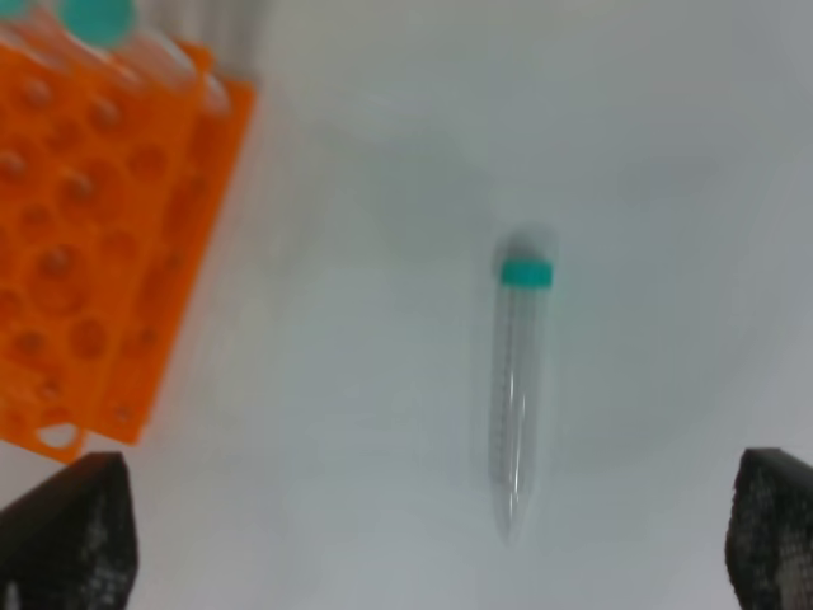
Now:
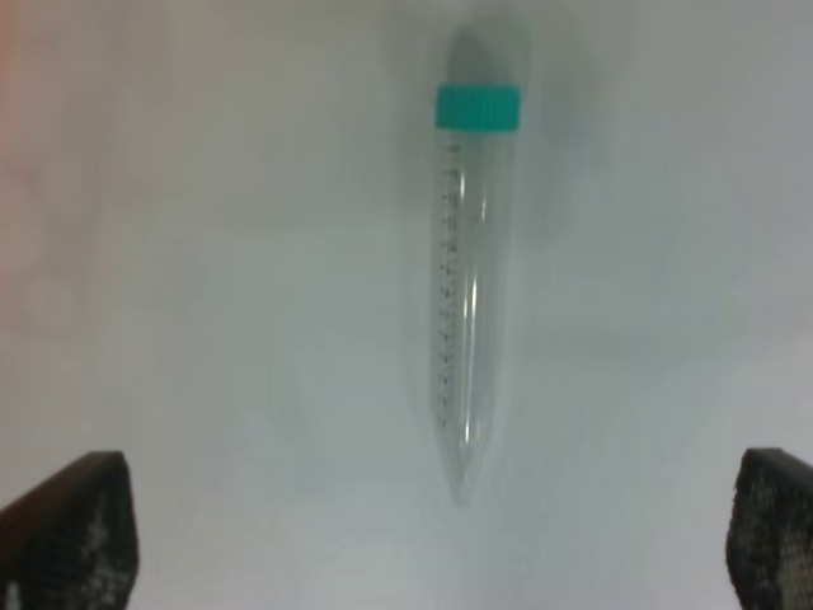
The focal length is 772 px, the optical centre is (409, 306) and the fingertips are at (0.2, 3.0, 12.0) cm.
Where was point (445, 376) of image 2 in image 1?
[500, 446]
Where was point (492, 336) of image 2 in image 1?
[534, 418]
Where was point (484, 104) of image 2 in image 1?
[531, 271]
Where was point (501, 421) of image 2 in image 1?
[539, 480]
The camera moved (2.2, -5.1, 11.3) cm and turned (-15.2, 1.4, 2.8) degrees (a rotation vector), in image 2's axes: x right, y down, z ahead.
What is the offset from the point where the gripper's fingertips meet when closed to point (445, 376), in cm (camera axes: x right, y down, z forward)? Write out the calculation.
Match in image 1: (500, 446)
Lens distortion: small
Corrected for the turn = (500, 446) rotated by (15.2, -1.4, -2.8) degrees = (482, 235)
Shift in y = 235 - 376 = -141 px
Pixels from centre = 235 - 306 = -71 px
Depth = (focal length · move down - pixels from centre · move ahead) / shift = (772 · (-5.1) - (-71) · 11.3) / (-141) = (-3937.2 - (-802.3)) / (-141) = -3134.9 / (-141) = 22.2 cm
Right of the camera = (x - centre x) · depth / focal length = (445 - 409) · 22.2 / 772 = 1.0 cm
Down from the camera = (y - centre y) · depth / focal length = (376 - 306) · 22.2 / 772 = 2.0 cm
From the fingertips = (right, down, depth) - fingertips = (1.0, 2.0, 22.2) - (0.2, 3.0, 12.0) = (0.8, -1.0, 10.2) cm
Would closing now pinch that exact spot? no
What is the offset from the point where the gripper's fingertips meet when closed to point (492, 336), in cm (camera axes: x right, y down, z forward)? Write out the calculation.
Match in image 1: (534, 418)
Lens distortion: small
Corrected for the turn = (534, 418) rotated by (15.2, -1.4, -2.8) degrees = (515, 206)
Shift in y = 206 - 336 = -130 px
Pixels from centre = 206 - 306 = -100 px
Depth = (focal length · move down - pixels from centre · move ahead) / shift = (772 · (-5.1) - (-100) · 11.3) / (-130) = (-3937.2 - (-1130)) / (-130) = -2807.2 / (-130) = 21.6 cm
Right of the camera = (x - centre x) · depth / focal length = (492 - 409) · 21.6 / 772 = 2.3 cm
Down from the camera = (y - centre y) · depth / focal length = (336 - 306) · 21.6 / 772 = 0.8 cm
From the fingertips = (right, down, depth) - fingertips = (2.3, 0.8, 21.6) - (0.2, 3.0, 12.0) = (2.1, -2.2, 9.6) cm
Would closing now pinch that exact spot? no
